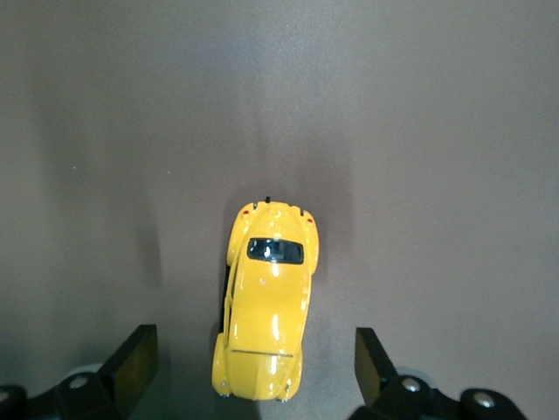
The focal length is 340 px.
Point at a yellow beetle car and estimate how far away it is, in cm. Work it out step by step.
Position in the image: (272, 249)
Endpoints: (254, 399), (279, 202)
Size in pixels = √((279 - 254)² + (399 - 202)²) = 199 px
Real size ≈ 9.8 cm
Distance from the camera = focal length × real size / size in pixels = 340 × 9.8 / 199 = 16.7 cm
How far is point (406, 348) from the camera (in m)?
0.195
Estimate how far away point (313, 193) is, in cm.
18.2
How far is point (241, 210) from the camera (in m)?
0.170
